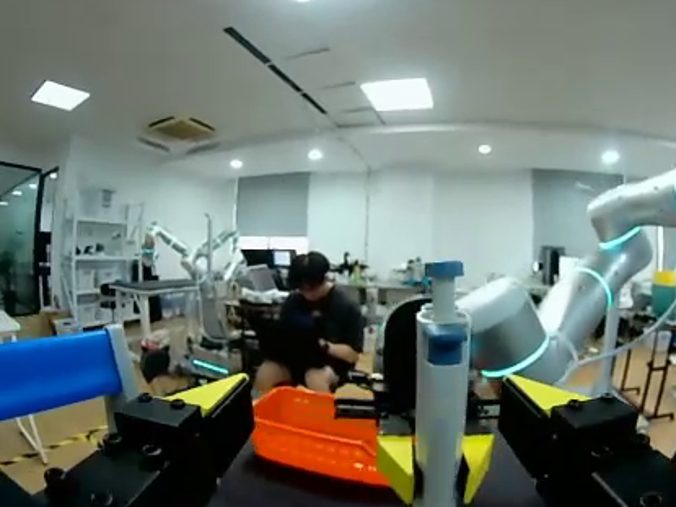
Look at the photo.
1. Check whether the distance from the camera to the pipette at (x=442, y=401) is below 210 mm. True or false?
true
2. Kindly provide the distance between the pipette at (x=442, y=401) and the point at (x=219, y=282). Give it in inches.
123.6 in
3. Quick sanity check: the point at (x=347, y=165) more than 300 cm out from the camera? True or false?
true
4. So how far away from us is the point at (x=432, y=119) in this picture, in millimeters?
That's 3597 mm.
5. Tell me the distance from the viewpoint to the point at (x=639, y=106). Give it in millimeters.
Roughly 2191 mm from the viewpoint.
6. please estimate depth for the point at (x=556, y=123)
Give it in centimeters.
Looks like 312.2 cm.
